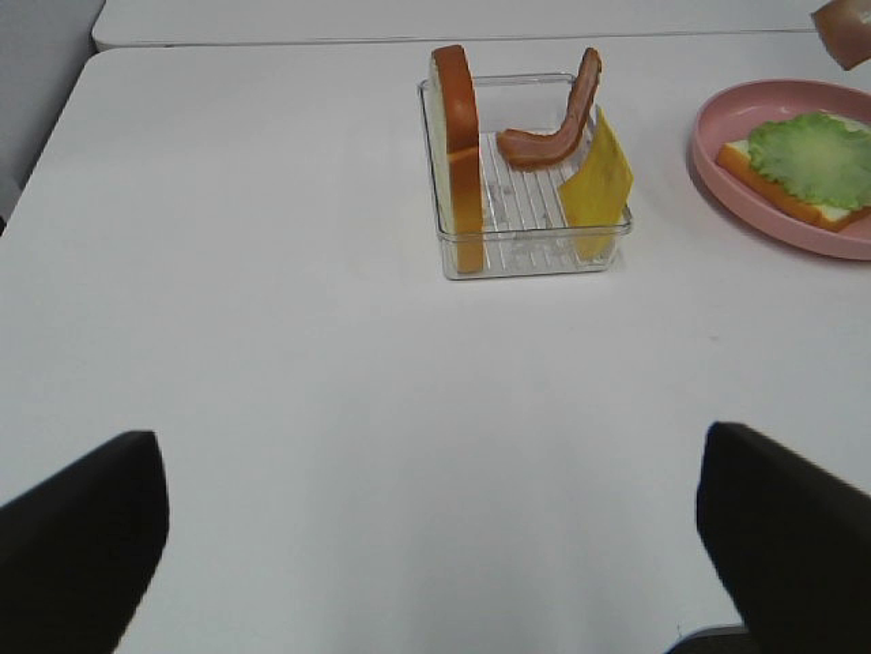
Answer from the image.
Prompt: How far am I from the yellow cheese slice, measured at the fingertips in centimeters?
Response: Roughly 41.2 cm.

